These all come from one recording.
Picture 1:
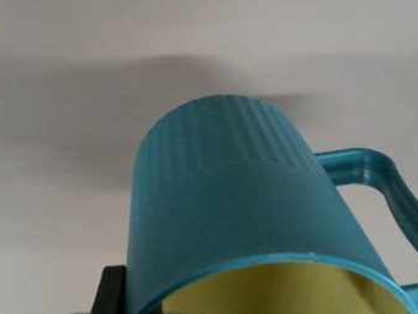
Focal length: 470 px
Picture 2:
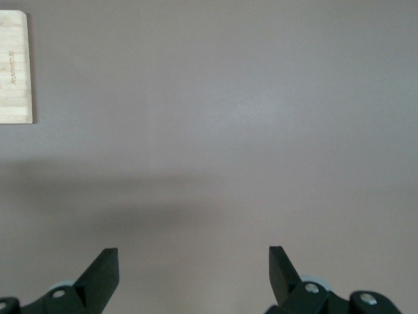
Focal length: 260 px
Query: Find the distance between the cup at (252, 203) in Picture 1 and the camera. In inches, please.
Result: 5.2
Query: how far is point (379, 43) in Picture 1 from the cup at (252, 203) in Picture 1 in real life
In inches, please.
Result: 5.9
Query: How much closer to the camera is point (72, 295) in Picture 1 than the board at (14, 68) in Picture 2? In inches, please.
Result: 8.4
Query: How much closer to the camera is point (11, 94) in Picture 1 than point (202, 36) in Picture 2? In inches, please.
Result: 12.6
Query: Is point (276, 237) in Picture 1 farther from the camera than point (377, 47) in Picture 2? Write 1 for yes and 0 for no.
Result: 0
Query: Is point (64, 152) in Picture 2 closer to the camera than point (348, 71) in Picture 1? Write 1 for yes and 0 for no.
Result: 0
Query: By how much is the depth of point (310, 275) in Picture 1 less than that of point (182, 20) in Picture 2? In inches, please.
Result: 15.0
